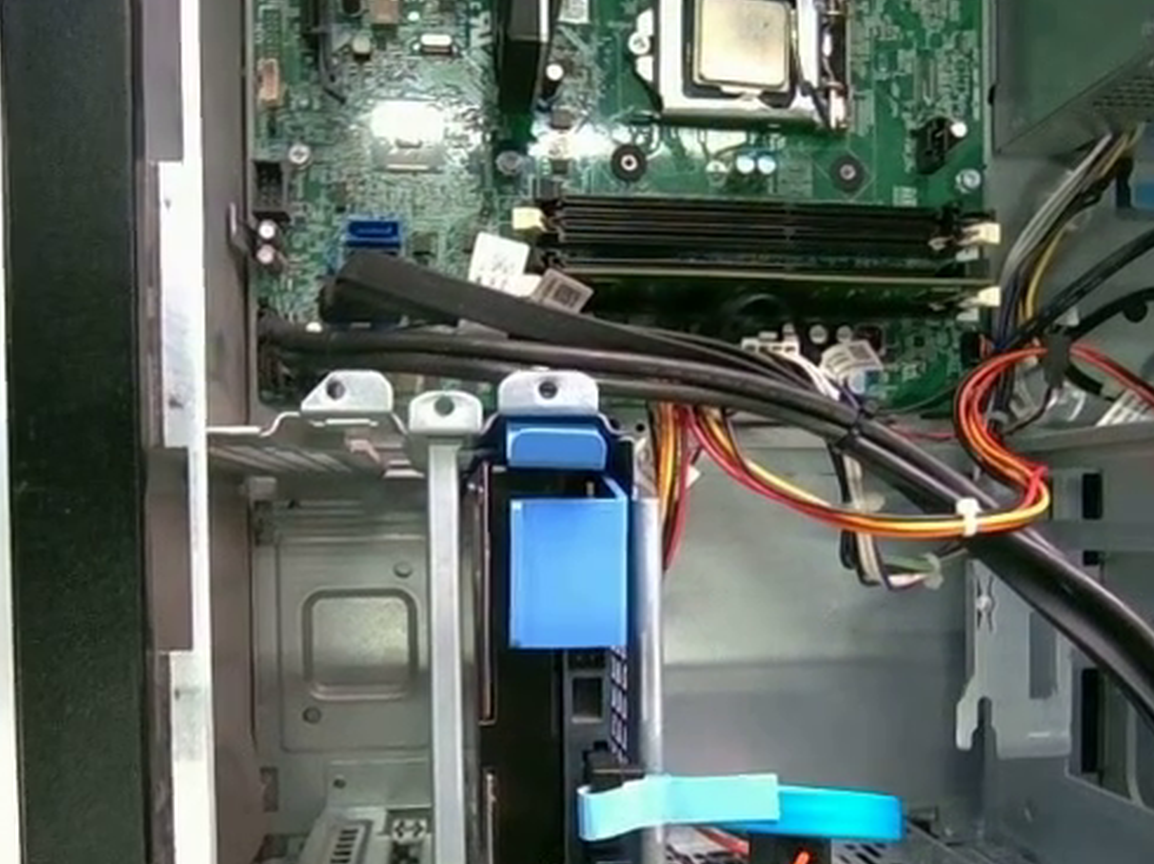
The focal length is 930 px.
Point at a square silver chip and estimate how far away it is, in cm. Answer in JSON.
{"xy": [743, 36], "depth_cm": 30.2}
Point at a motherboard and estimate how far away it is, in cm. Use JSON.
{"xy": [743, 154], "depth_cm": 30.9}
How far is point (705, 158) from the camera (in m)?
0.308
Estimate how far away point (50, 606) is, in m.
0.137
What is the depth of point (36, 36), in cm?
13.5
